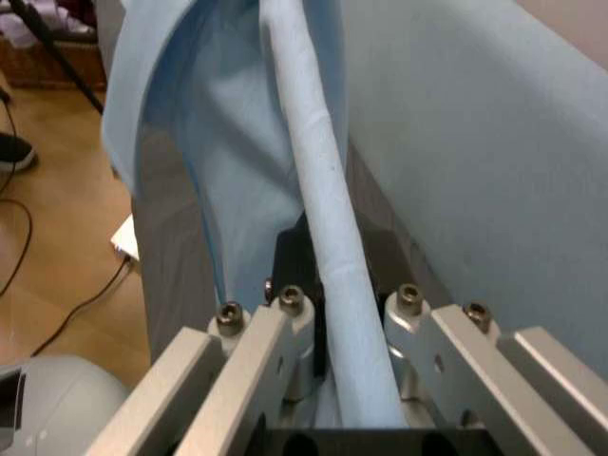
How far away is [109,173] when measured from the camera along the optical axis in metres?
1.17

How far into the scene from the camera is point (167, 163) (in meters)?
0.68

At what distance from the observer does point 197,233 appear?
24.02 inches

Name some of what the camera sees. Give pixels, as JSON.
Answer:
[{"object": "shirt", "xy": [319, 180]}]

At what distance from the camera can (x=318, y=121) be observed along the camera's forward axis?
118mm

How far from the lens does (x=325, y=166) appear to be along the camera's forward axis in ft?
0.37

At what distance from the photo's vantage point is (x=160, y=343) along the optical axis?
0.51m

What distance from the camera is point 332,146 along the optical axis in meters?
0.12
